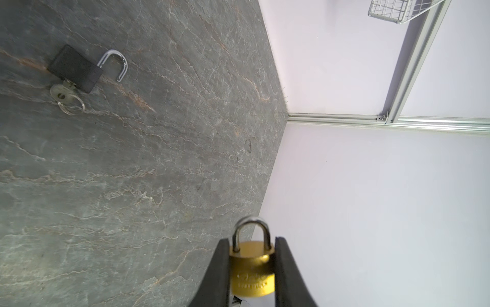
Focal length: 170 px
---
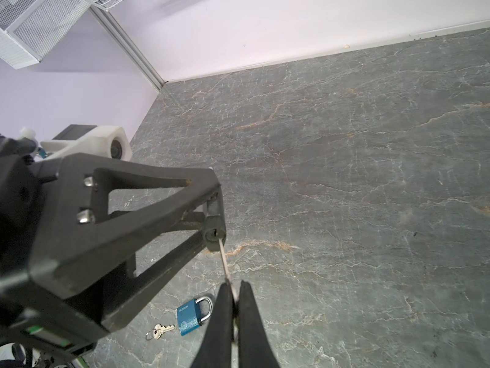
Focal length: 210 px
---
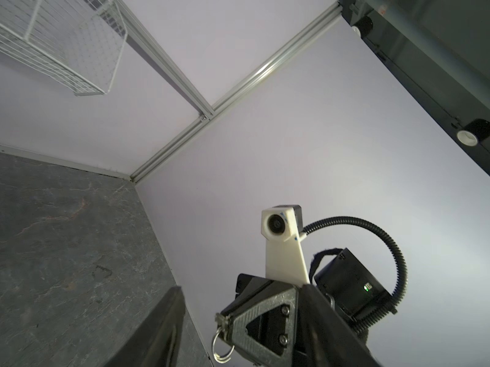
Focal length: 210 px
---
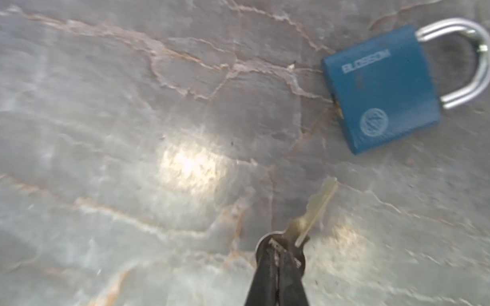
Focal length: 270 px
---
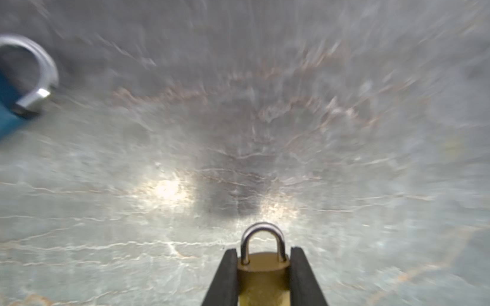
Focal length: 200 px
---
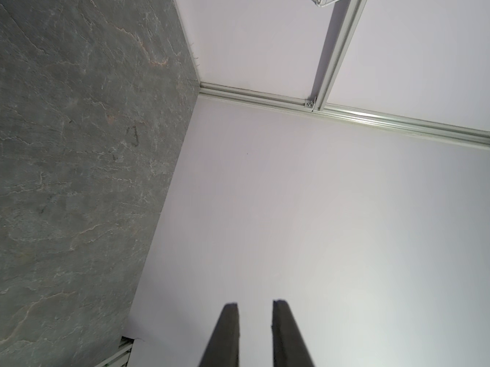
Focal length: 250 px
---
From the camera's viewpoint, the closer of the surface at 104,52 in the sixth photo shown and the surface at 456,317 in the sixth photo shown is the surface at 104,52 in the sixth photo shown.
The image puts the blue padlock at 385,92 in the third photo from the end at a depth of 0.090 m.
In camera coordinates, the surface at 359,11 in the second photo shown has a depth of 0.415 m.
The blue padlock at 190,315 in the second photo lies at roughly 0.320 m from the camera.
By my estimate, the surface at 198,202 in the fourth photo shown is 0.125 m from the camera.
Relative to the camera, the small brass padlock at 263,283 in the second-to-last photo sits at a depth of 0.082 m.
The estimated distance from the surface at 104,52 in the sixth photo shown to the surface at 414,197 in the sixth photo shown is 0.838 m.
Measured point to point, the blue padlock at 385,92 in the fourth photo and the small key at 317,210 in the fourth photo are 0.055 m apart.
